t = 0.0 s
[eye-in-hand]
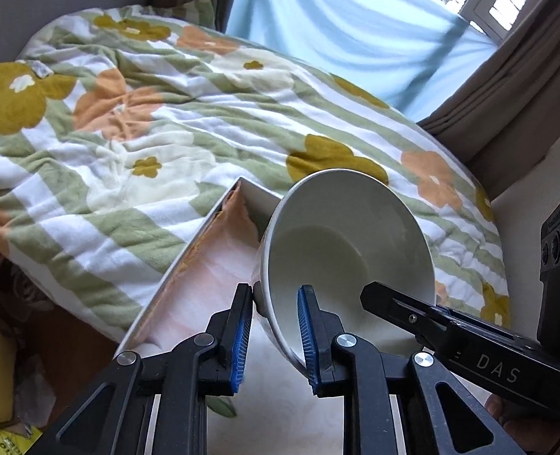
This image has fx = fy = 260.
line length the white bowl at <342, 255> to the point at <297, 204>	54 mm
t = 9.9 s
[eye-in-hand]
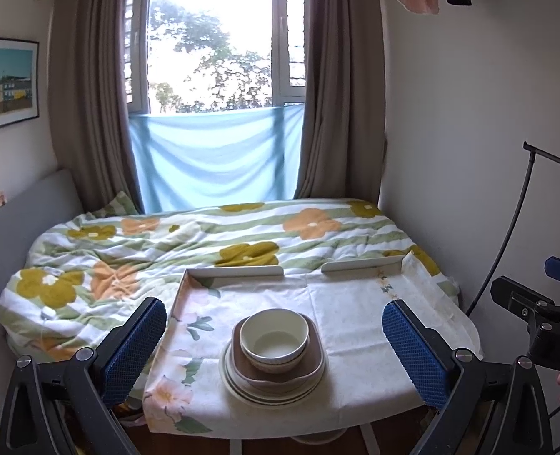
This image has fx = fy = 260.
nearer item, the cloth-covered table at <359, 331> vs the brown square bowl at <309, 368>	the brown square bowl
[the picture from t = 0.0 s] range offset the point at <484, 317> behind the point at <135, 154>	99 mm
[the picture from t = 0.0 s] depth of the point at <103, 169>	456 mm
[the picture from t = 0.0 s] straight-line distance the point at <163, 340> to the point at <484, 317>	894 mm
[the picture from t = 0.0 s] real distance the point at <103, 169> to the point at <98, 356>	599 mm
